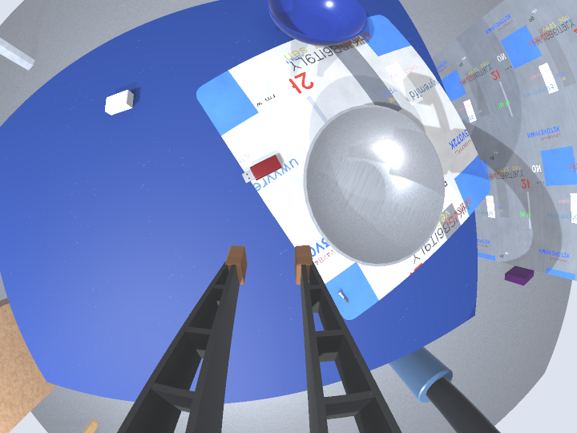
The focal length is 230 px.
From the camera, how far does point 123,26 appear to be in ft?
3.046

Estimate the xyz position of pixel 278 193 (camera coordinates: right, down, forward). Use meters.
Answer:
(-0.012, -0.028, 0.278)

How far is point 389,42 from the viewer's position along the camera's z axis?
28.5 centimetres

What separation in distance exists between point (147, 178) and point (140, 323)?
0.692 feet

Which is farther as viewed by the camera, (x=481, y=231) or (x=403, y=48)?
(x=481, y=231)

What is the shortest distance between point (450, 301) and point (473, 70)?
0.616m

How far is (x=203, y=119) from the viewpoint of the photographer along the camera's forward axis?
0.266 meters

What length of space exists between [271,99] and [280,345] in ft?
1.094

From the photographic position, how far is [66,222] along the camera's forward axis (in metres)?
0.248

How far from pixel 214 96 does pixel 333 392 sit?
162.4cm

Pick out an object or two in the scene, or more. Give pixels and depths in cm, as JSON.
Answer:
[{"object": "bowl", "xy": [373, 185], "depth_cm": 28.6}, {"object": "plug", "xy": [262, 169], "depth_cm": 26.7}, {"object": "block", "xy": [119, 102], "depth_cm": 23.4}]

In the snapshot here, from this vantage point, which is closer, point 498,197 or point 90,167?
point 90,167

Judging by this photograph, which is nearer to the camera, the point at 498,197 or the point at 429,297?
the point at 429,297

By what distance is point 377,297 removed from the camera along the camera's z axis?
0.976 ft

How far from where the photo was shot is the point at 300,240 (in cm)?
28.3

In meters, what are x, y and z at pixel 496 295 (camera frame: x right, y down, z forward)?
(1.733, 0.658, 1.286)

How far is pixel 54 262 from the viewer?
9.68 inches

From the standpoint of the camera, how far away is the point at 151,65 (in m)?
0.252
